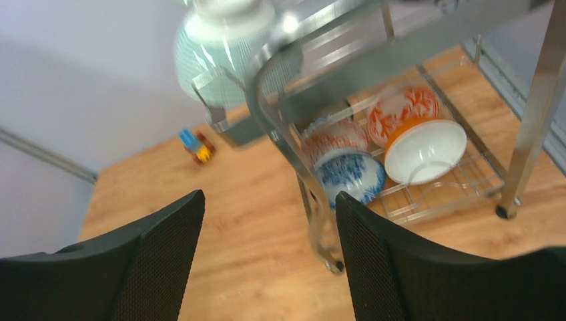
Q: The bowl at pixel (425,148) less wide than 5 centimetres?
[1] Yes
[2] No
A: 2
